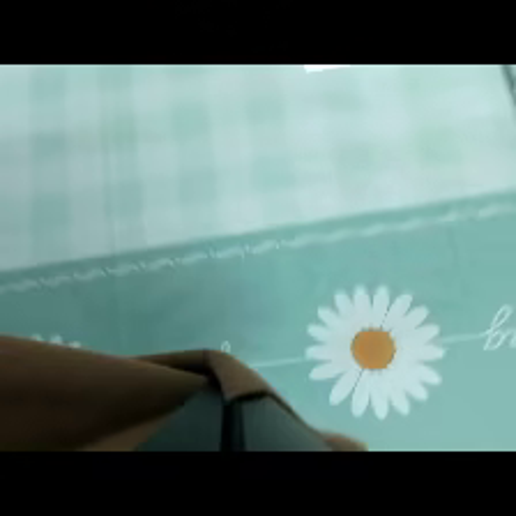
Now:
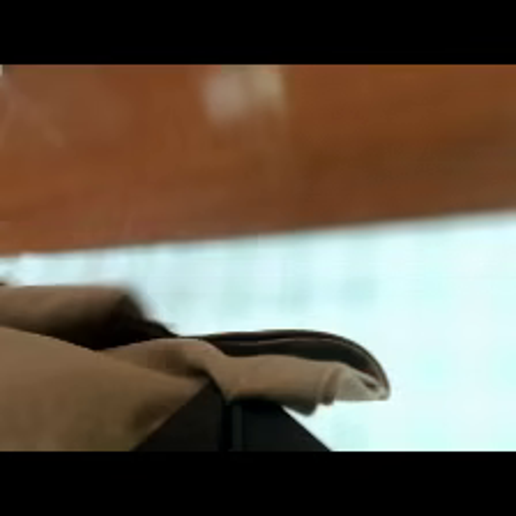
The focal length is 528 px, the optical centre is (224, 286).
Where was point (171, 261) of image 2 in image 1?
out of view
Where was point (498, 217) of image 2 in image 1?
out of view
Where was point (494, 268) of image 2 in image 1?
out of view
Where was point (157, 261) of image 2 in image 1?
out of view
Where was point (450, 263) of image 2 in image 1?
out of view
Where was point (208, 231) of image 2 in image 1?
out of view
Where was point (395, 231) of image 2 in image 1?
out of view
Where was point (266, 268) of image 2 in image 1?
out of view
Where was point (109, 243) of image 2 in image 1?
out of view
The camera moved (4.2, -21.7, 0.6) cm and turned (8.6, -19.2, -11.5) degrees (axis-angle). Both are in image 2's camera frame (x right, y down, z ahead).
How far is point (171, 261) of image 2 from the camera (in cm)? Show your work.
Match in image 1: out of view, so can't triangulate
Depth ≈ 70.2 cm
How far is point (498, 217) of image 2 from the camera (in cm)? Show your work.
Match in image 1: out of view, so can't triangulate
Depth ≈ 56.5 cm
